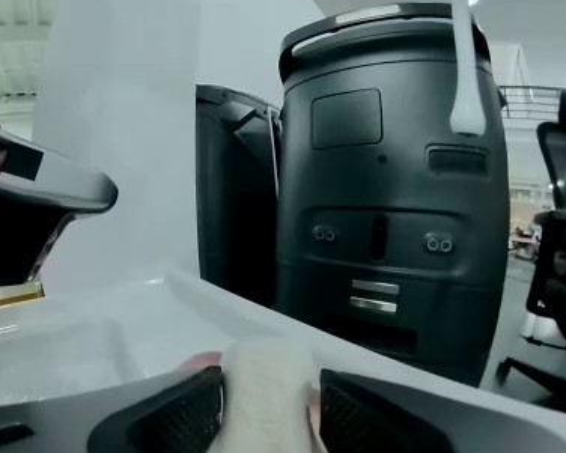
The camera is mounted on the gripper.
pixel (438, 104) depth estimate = 39 centimeters
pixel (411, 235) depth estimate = 43 centimeters
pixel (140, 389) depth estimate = 6 centimeters
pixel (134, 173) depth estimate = 28 centimeters
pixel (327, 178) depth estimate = 50 centimeters
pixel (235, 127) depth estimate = 74 centimeters
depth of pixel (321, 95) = 49 centimeters
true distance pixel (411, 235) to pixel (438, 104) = 27 centimeters
